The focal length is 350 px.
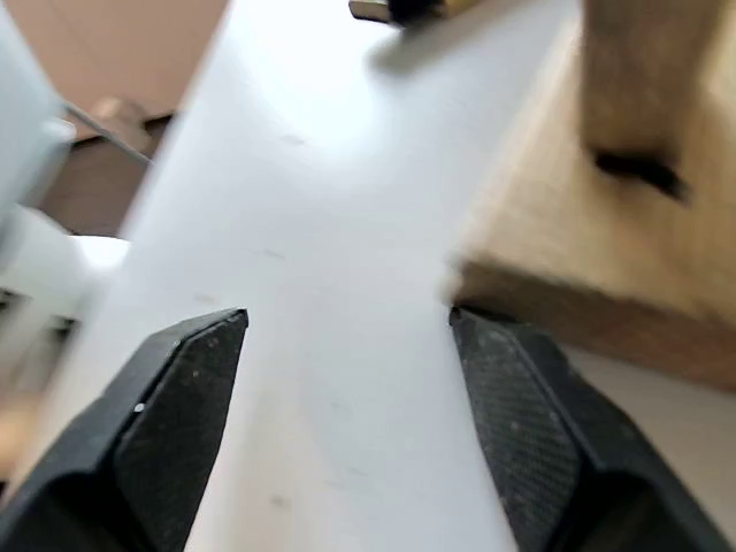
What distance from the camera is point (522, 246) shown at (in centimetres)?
7.0

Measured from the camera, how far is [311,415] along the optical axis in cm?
9.7

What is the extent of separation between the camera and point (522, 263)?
0.069 metres

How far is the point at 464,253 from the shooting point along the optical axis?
0.248ft

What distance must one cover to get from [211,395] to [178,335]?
1.6cm

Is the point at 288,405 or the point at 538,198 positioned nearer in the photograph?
the point at 538,198

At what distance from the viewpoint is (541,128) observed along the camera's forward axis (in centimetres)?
8.2

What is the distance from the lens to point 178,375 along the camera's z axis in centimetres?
6.5

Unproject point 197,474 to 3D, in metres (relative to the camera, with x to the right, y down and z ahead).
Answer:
(-0.034, 0.037, 0.072)

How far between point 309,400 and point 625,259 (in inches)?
3.17

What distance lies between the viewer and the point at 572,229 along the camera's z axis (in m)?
0.069

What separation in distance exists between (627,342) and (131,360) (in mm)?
101

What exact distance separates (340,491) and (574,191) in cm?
8.7

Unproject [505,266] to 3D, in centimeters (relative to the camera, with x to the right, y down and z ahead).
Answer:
(2.9, -0.6, 7.1)

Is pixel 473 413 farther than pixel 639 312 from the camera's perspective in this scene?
Yes

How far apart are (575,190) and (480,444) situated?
61mm

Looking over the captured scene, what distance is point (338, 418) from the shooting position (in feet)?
0.312

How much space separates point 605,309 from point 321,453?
2.90 inches

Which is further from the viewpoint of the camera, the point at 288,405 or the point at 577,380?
the point at 288,405

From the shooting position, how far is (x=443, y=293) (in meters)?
0.104

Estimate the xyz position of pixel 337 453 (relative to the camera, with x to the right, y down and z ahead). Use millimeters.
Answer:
(-6, 41, 91)
